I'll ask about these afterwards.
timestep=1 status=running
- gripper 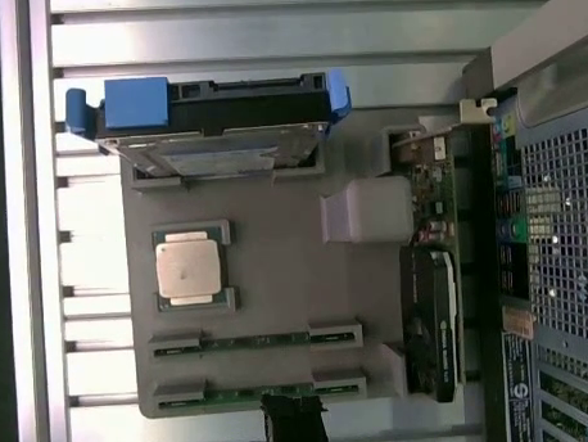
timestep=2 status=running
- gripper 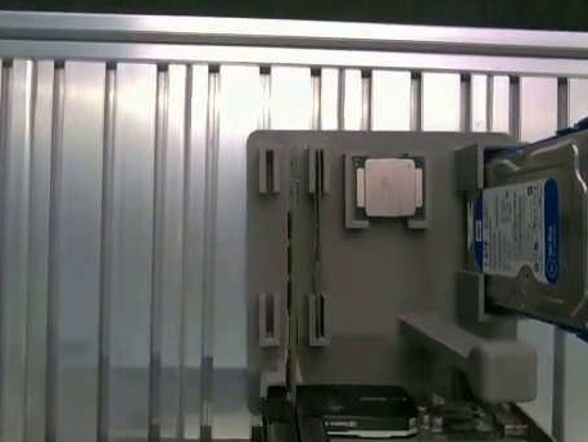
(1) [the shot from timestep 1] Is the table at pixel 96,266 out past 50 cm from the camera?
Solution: No.
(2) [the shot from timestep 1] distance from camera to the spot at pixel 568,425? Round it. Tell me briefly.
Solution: It's 31 cm away.
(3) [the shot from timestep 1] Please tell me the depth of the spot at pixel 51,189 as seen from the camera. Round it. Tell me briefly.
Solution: About 36 cm.
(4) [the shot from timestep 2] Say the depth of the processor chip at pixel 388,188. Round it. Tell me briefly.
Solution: It's about 38 cm away.
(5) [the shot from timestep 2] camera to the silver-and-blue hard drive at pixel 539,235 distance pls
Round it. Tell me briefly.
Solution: Depth: 30 cm.
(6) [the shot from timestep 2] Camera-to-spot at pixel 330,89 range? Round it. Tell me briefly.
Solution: Somewhere near 40 cm.
